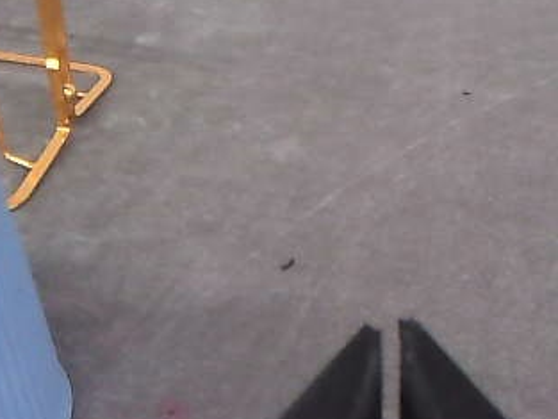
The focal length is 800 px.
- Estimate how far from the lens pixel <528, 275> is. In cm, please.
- approx. 31.7 cm
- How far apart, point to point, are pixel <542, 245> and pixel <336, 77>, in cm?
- approx. 16.5 cm
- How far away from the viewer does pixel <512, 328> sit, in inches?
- approx. 11.6 in
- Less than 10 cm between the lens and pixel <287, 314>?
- no
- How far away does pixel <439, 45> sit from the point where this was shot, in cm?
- approx. 48.9 cm
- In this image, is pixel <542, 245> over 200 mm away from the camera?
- yes
